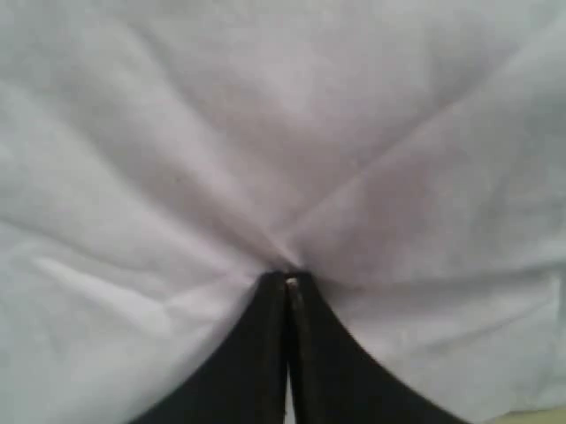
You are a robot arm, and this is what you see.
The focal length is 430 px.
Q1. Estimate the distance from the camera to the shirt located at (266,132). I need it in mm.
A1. Approximately 99 mm.

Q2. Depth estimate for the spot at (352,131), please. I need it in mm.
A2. Its depth is about 101 mm.

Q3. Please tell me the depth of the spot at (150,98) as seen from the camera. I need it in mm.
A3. It's about 94 mm away.

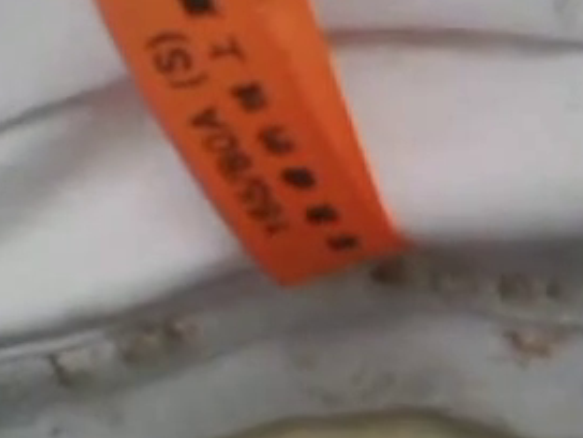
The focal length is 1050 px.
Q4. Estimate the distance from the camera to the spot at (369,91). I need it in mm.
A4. Approximately 108 mm.

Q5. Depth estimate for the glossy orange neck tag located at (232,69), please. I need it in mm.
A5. Its depth is about 102 mm.

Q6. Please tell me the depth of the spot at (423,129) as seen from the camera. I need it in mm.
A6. It's about 108 mm away.

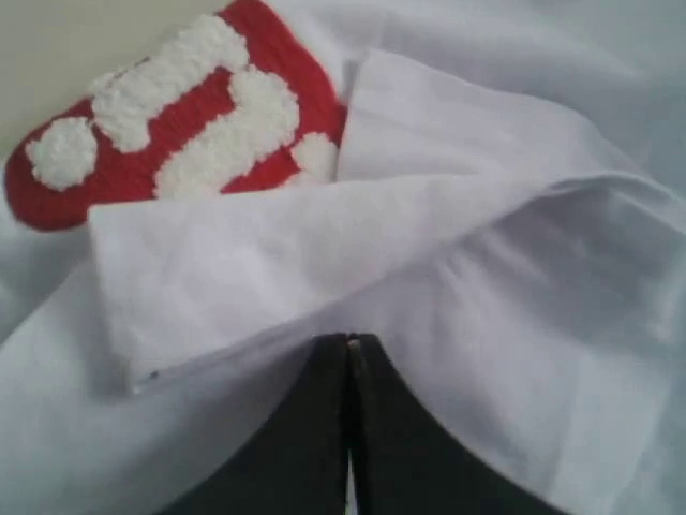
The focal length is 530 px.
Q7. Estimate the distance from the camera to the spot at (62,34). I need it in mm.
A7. Approximately 187 mm.

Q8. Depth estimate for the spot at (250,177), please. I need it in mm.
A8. Its depth is about 144 mm.

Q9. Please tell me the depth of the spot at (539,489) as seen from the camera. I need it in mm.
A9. It's about 127 mm away.

